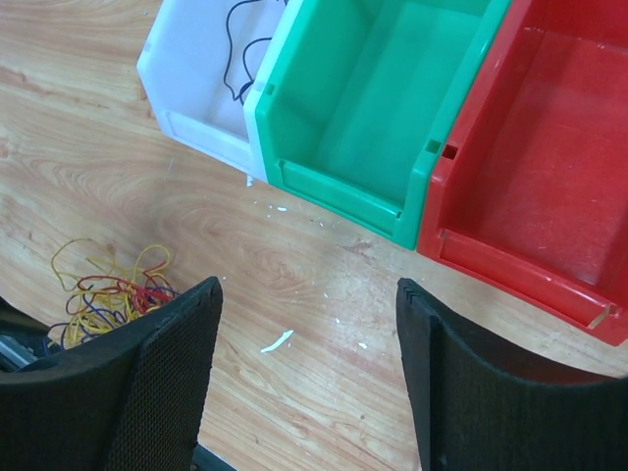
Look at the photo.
How far are the tips of the gripper jaws from the green plastic bin at (378, 64)?
Options: 138 mm | 233 mm
Answer: 233 mm
How far does the red plastic bin at (589, 174) sit to either side of the jaws?
Options: 168 mm to the right | 168 mm to the left
Answer: 168 mm to the right
Fingertips: closer than 400 mm to the white bin at (184, 56)?
Options: Yes | No
Answer: Yes
